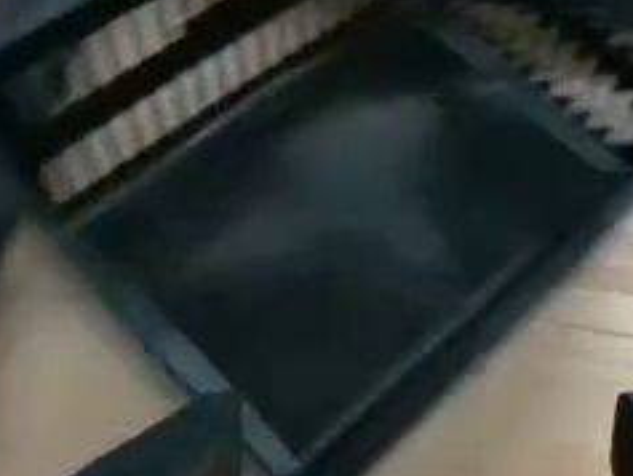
the black basket @ (359, 135) distance to camera: 246 millimetres.
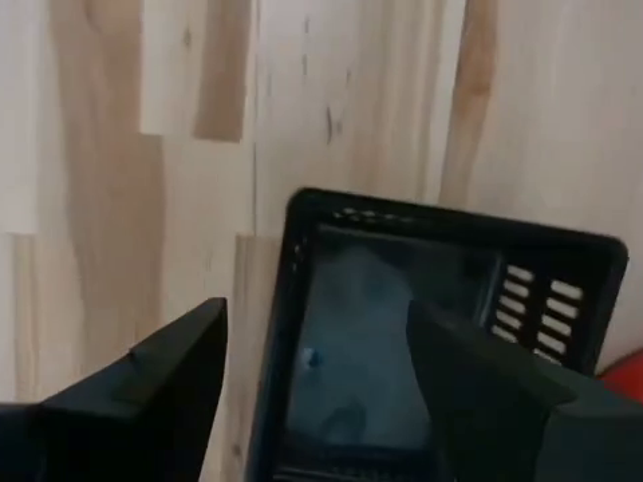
the loose black basket @ (377, 315) distance to camera: 211 millimetres.
